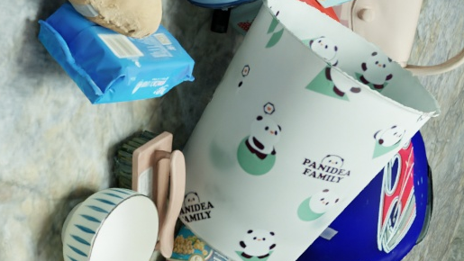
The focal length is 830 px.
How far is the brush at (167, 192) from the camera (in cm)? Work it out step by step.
Edges: (117, 150), (173, 246)
True span across the view ≈ 12.5 cm
Span in pixels = √((173 - 117)² + (246 - 150)²) = 111 px
Depth = focal length · true span / span in pixels = 830 · 12.5 / 111 = 93.5 cm
